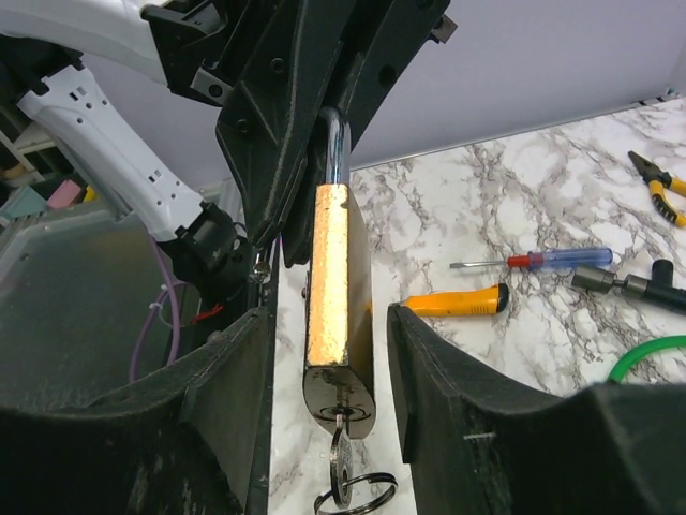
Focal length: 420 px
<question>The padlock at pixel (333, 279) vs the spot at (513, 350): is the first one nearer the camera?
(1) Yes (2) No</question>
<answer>(1) Yes</answer>
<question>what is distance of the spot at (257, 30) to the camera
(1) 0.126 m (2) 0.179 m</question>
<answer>(2) 0.179 m</answer>
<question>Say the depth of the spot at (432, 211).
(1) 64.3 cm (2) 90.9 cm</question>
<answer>(1) 64.3 cm</answer>
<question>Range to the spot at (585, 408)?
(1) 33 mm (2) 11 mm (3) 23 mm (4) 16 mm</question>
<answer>(1) 33 mm</answer>
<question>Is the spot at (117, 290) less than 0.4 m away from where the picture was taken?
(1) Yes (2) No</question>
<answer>(2) No</answer>
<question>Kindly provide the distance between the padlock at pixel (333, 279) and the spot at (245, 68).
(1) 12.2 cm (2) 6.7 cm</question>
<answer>(1) 12.2 cm</answer>
